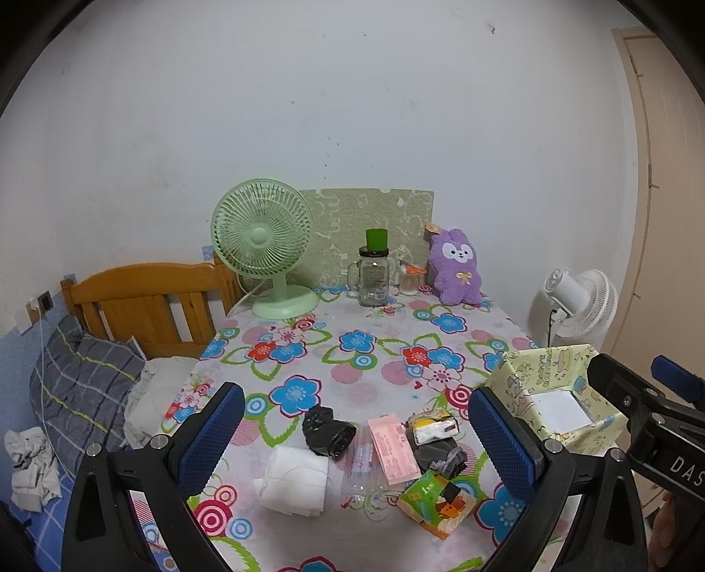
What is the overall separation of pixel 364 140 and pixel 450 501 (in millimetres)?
768

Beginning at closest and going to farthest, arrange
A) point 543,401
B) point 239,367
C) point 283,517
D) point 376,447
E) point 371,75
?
point 283,517 → point 376,447 → point 543,401 → point 239,367 → point 371,75

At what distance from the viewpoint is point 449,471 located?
250mm

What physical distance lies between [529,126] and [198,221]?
1.080 m

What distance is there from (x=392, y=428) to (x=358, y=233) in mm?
562

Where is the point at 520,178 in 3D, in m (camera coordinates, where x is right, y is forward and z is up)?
(0.521, 0.671, 0.409)

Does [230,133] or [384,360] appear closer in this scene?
[384,360]

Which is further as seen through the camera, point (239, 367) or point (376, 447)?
point (239, 367)

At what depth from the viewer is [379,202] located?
0.704 m

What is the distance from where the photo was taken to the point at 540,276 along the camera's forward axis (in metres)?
0.823

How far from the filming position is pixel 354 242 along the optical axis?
750mm

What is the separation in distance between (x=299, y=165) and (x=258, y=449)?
0.661 metres

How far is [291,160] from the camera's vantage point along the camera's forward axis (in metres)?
0.635

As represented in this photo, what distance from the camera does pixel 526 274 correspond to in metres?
0.817

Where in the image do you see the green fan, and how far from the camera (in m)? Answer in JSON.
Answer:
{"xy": [265, 247], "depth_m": 0.508}

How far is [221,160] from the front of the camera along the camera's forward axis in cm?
61.0

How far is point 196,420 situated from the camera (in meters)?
0.077

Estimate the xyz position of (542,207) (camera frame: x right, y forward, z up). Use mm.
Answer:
(631, 711, 340)
